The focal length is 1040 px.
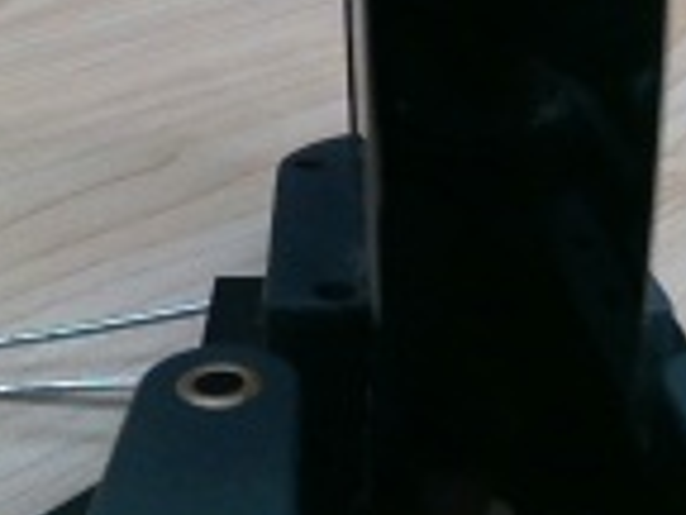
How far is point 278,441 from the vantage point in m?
0.072

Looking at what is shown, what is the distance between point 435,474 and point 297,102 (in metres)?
0.223

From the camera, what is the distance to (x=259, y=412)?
75 mm

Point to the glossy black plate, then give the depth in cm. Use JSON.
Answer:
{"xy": [512, 26], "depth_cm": 5.5}

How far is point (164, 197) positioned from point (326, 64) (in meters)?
0.081

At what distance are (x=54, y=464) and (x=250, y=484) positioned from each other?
0.410ft

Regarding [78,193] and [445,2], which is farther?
[78,193]

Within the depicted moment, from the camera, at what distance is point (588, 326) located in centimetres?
6.3

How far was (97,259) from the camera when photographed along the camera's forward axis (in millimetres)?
223

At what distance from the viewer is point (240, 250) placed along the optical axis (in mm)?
233

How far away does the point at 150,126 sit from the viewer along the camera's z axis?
0.263 metres

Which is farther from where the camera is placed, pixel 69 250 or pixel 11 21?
pixel 11 21

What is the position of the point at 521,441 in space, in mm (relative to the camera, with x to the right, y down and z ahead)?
(11, 12, 67)

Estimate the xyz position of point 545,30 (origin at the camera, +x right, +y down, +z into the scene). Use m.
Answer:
(0.011, -0.012, 0.055)

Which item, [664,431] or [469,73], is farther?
[664,431]

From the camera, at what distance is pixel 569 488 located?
69 millimetres

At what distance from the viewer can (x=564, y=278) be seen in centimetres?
6.2

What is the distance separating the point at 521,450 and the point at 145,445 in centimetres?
2.5
